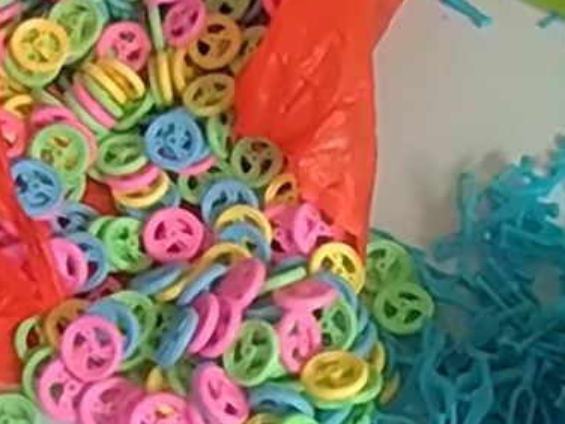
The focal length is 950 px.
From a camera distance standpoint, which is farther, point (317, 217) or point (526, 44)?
point (526, 44)

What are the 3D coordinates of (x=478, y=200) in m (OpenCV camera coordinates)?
(0.104, -0.006, 0.501)

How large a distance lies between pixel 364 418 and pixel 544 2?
34.1cm

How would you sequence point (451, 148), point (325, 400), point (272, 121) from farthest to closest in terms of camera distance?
point (451, 148) > point (272, 121) > point (325, 400)

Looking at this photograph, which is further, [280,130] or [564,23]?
[564,23]

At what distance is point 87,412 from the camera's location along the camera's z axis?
44.0 centimetres

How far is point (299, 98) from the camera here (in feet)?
1.510

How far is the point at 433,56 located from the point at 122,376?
270 mm

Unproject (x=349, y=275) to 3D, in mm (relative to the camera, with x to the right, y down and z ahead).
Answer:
(34, 32, 473)

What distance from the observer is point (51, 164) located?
485mm

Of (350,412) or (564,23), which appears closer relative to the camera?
(350,412)

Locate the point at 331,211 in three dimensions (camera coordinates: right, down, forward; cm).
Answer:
(2.4, 0.0, 46.7)

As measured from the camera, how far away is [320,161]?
0.453m

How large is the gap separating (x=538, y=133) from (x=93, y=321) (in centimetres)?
27.6

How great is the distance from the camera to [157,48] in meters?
0.514

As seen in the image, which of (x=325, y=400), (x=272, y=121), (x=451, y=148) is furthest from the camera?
(x=451, y=148)

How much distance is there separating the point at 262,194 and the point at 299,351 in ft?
0.302

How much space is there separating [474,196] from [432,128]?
0.065m

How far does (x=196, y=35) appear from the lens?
0.509m

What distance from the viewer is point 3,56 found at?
0.505m

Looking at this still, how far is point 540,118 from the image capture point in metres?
0.551

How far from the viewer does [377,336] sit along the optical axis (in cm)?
45.2
